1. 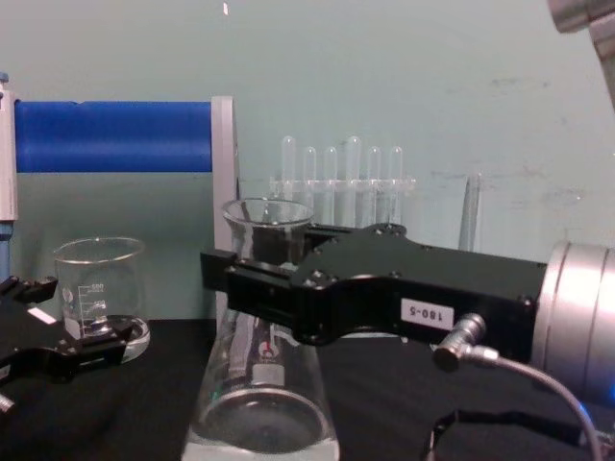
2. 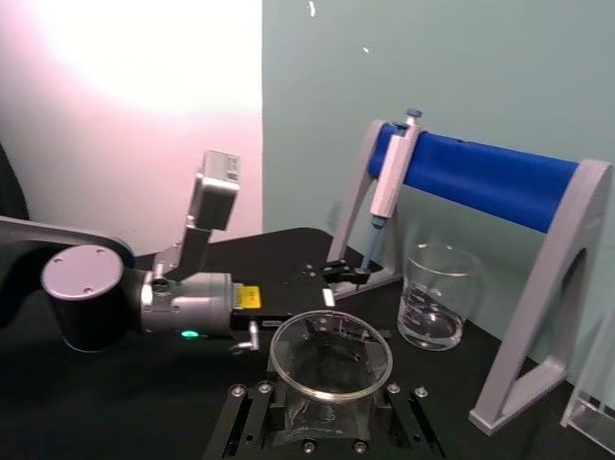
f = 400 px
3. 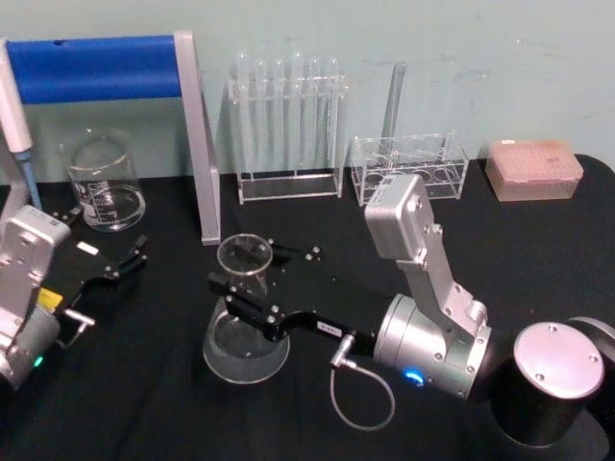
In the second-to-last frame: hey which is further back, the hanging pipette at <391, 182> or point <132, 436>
the hanging pipette at <391, 182>
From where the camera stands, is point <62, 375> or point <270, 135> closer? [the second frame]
point <62, 375>
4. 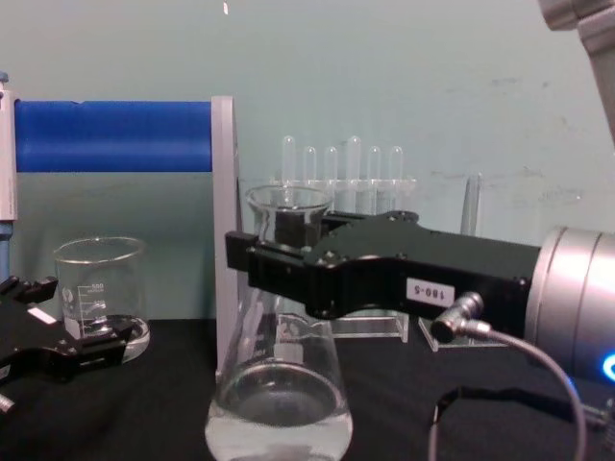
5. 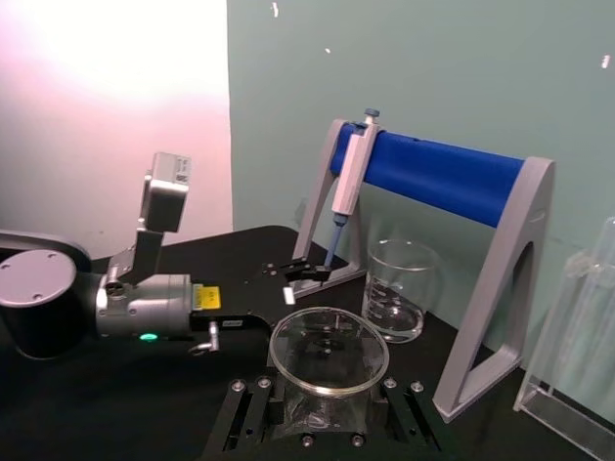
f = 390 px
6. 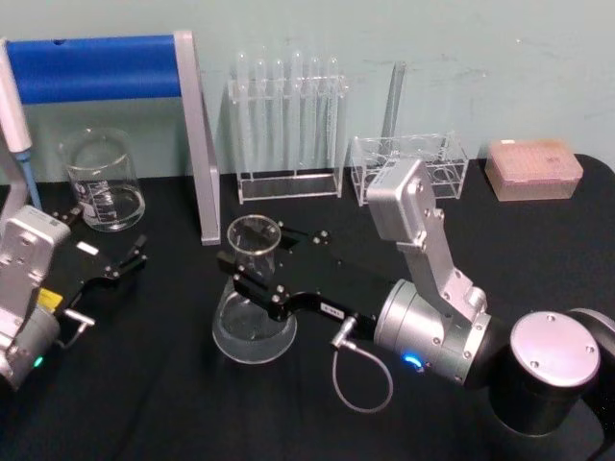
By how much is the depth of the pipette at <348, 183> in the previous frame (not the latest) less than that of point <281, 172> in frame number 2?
53.0 cm
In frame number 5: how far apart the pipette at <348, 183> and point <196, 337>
28.1 cm
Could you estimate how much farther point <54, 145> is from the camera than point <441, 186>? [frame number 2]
38.7 cm
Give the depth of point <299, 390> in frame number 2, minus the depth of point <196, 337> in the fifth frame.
-35.9 cm
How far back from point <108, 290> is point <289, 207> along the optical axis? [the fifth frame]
56.9 cm
